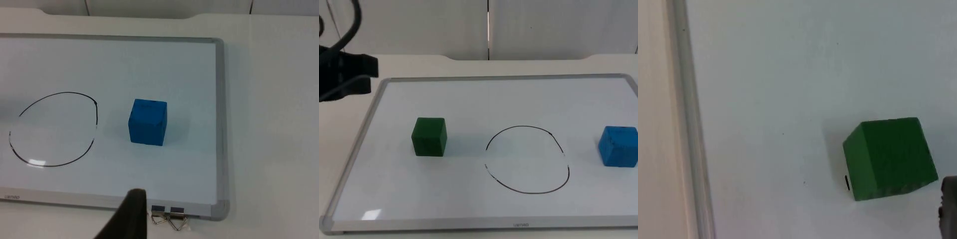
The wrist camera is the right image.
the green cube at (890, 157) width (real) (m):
0.070
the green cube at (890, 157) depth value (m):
0.267
